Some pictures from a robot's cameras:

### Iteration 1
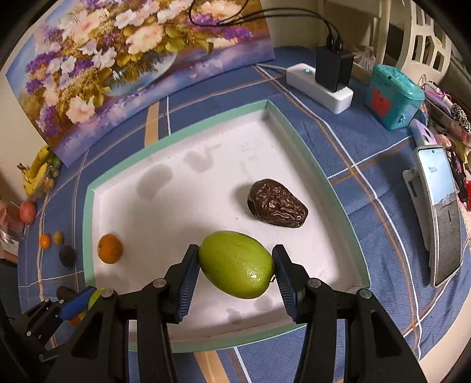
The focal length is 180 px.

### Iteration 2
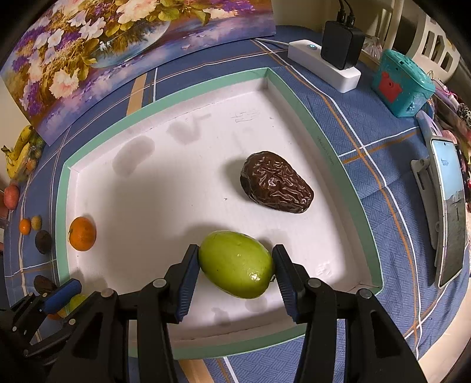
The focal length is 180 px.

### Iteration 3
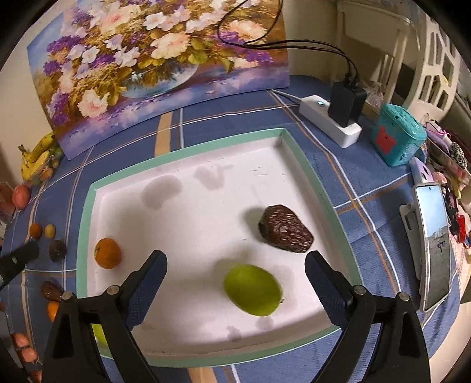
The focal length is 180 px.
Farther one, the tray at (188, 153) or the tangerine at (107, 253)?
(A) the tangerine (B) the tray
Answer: B
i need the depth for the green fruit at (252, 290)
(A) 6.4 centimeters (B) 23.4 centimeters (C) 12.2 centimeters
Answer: C
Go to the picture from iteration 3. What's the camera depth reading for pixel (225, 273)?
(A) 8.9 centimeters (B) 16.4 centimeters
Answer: B
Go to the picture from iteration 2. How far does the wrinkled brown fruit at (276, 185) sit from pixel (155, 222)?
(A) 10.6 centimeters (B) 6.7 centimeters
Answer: A
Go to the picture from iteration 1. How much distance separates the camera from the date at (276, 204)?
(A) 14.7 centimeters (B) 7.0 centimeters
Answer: A
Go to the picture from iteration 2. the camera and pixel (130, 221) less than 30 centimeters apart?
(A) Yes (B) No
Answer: A
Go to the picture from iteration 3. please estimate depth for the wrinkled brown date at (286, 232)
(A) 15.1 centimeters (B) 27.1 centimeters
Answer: A
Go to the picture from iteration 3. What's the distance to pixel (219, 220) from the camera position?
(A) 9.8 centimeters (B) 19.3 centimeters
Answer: B
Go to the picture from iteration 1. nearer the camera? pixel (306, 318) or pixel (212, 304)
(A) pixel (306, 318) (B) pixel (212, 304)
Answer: A
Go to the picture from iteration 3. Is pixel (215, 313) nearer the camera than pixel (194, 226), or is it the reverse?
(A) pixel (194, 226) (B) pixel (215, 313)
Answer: B
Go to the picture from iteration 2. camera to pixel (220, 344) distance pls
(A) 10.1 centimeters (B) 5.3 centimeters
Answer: A
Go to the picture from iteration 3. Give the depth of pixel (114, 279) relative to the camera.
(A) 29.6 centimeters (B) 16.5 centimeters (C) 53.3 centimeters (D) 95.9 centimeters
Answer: B
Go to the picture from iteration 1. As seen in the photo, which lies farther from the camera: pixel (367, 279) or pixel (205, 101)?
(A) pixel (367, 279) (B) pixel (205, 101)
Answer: B
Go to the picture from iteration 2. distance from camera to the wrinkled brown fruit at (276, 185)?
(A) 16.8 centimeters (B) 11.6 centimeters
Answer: B
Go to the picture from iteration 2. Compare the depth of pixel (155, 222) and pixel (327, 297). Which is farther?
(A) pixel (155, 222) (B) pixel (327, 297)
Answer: A
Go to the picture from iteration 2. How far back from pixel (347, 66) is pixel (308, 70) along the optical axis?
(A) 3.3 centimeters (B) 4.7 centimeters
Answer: B
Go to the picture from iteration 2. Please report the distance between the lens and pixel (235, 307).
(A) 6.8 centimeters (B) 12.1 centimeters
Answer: B
